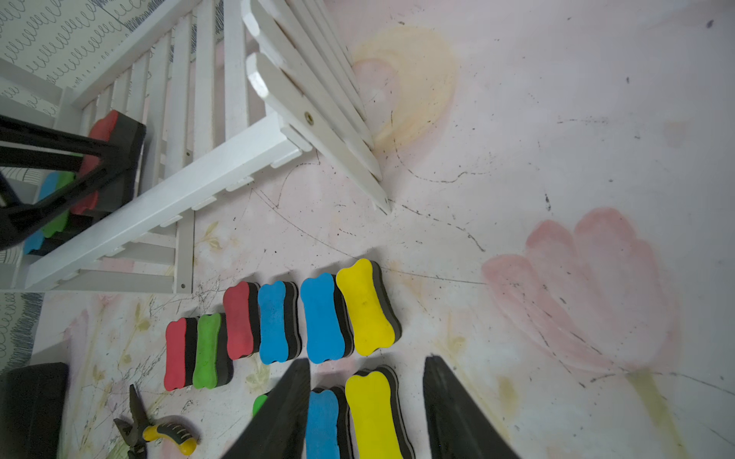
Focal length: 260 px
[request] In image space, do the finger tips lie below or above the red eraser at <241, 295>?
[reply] below
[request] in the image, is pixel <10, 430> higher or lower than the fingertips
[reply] lower
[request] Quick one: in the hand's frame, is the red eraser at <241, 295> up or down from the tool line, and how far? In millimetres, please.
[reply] down by 101 millimetres
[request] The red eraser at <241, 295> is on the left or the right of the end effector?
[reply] left
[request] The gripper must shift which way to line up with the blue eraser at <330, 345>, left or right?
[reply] left
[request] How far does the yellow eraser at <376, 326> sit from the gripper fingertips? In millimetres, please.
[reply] 118 millimetres
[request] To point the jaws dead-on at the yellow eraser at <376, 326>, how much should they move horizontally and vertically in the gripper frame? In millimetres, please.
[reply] right by 9 millimetres, down by 75 millimetres
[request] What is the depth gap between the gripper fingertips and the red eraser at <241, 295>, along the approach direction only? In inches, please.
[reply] 6.1 inches
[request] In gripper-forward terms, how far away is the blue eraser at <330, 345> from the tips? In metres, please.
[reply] 0.094 metres
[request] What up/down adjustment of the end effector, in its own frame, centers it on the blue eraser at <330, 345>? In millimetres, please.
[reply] down by 100 millimetres
